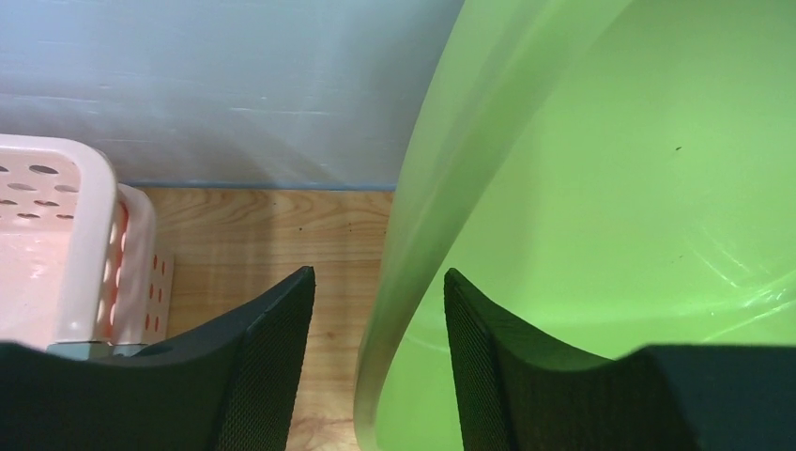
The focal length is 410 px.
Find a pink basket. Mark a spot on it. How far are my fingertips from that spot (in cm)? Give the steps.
Where the fingertips would meet: pixel (378, 276), depth ≈ 14.9 cm
Pink basket: pixel (86, 270), depth ≈ 12.2 cm
Forward = object depth - fingertip depth = 12.2 - 14.9 = -2.7 cm
Right of the fingertips ≈ -8.8 cm
Down from the fingertips ≈ -0.5 cm
Total distance = sqrt(forward^2 + right^2 + down^2) = sqrt((-2.7)^2 + (-8.8)^2 + (-0.5)^2) = 9.2 cm
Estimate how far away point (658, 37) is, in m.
0.131
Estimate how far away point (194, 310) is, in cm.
23.4
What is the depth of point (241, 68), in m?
0.160
